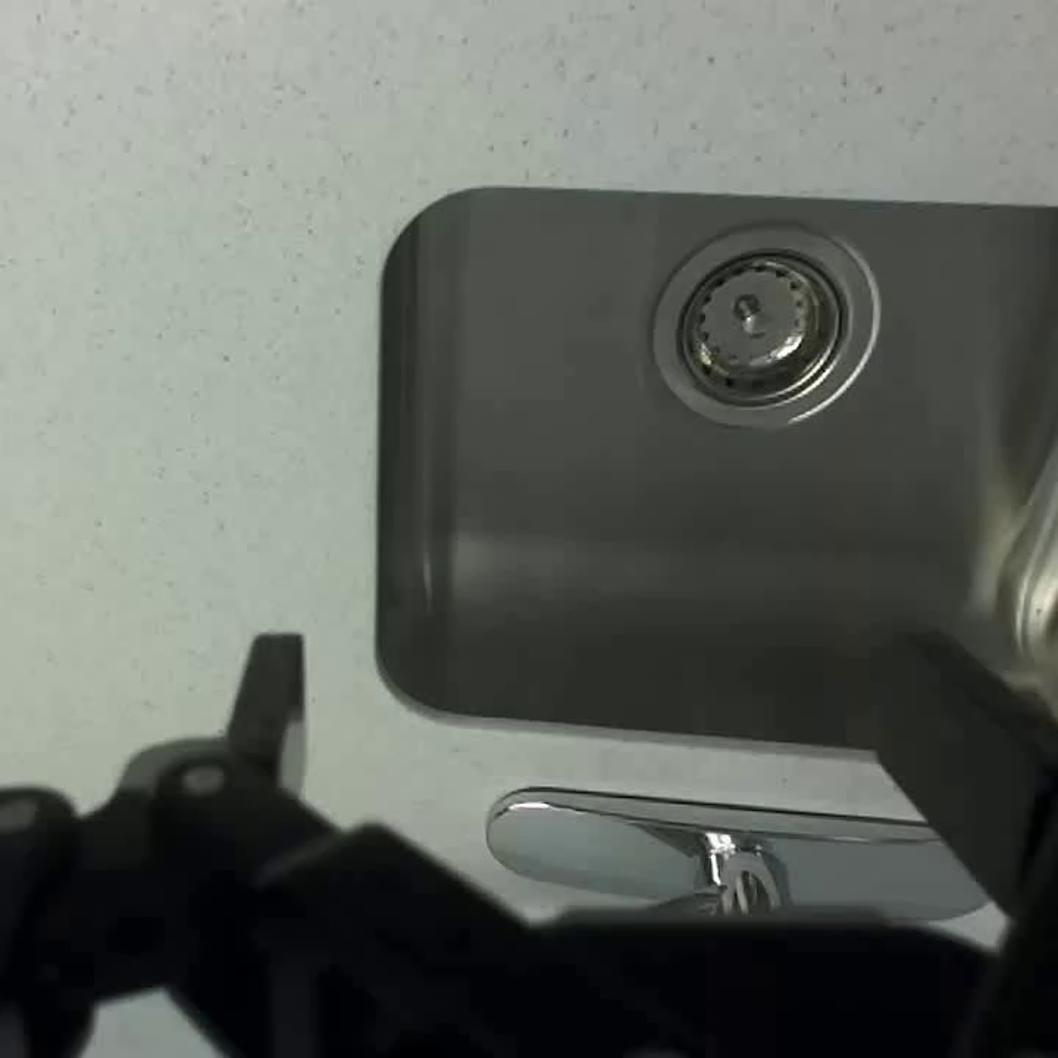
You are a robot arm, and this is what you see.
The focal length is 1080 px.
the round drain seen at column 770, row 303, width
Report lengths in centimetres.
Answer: 11.6 cm
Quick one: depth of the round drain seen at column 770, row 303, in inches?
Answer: 22.9 in
